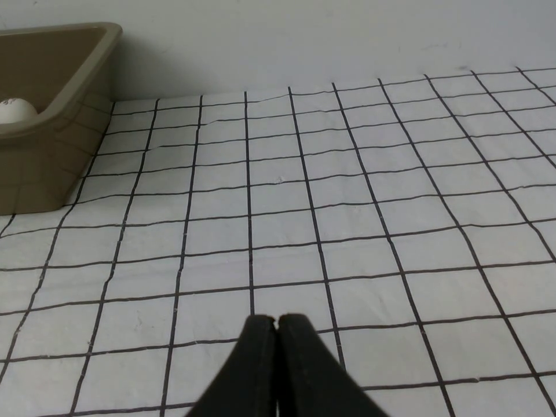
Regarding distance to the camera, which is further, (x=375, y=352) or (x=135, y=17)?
(x=135, y=17)

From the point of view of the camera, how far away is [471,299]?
1.026ft

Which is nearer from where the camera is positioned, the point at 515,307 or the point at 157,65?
the point at 515,307

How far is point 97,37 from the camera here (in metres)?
0.528

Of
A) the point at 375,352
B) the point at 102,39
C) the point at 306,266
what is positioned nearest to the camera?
the point at 375,352

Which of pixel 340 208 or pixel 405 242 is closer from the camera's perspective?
pixel 405 242

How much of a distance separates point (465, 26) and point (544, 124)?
140mm

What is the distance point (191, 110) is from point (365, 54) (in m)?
0.192

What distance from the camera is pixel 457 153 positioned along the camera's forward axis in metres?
0.442

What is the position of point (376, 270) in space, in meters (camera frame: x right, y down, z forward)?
(0.063, 0.040, 0.339)

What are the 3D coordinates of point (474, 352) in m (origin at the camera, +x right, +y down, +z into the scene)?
(0.104, 0.077, 0.283)

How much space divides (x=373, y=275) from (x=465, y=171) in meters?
0.141

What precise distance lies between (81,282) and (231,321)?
11.6 centimetres

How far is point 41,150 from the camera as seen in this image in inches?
15.39

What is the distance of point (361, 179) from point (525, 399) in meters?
0.209

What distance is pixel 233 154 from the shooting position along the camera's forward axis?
478 mm

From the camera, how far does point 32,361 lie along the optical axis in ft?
0.998

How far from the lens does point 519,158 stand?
42.7 centimetres

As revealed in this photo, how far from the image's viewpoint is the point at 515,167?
0.418m

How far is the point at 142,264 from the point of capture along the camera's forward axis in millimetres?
365

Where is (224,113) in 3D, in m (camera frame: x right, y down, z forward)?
(-0.056, -0.099, 0.547)

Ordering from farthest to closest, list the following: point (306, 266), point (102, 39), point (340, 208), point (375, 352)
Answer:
1. point (102, 39)
2. point (340, 208)
3. point (306, 266)
4. point (375, 352)

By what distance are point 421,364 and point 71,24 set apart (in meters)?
0.479
